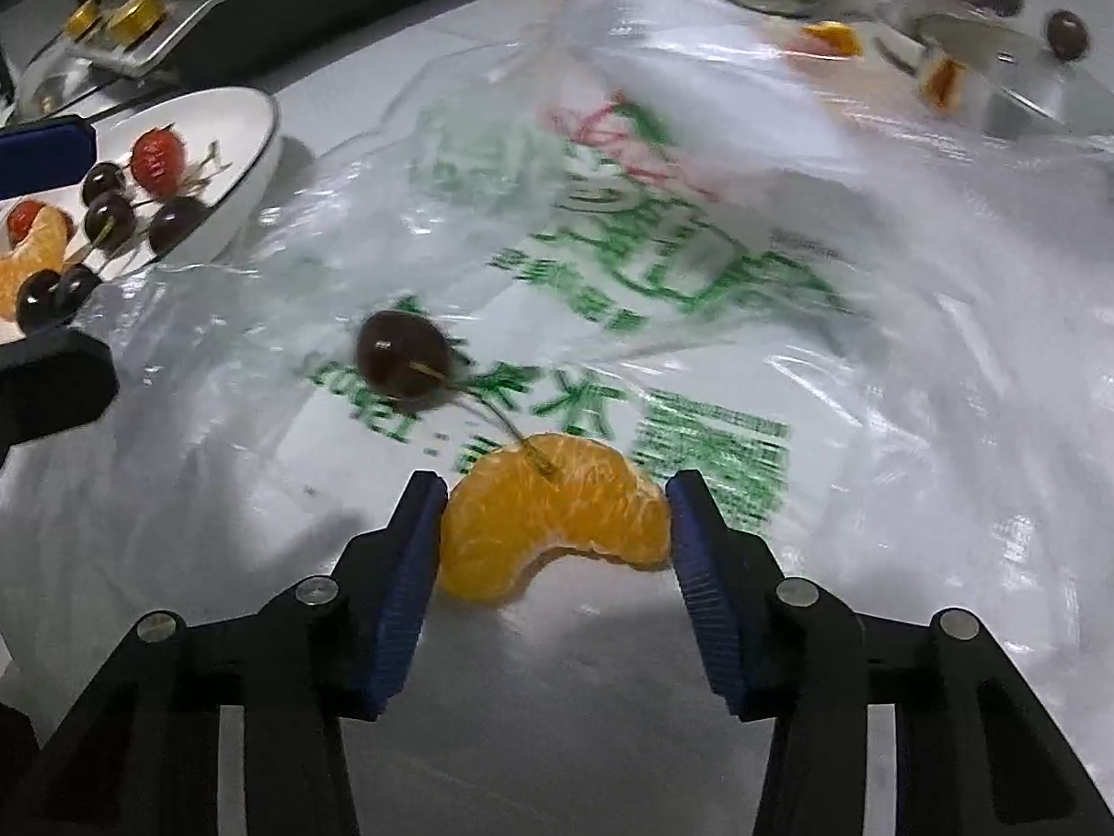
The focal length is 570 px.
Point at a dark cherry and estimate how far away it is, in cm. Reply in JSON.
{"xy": [403, 354], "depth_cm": 14.5}
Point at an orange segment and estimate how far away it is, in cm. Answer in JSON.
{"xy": [555, 525], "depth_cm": 11.8}
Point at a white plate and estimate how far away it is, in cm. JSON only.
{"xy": [251, 166], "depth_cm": 18.5}
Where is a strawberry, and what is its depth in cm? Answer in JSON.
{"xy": [157, 158], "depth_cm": 21.0}
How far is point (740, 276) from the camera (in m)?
0.18
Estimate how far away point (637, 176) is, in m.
0.19
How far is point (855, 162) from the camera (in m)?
0.12
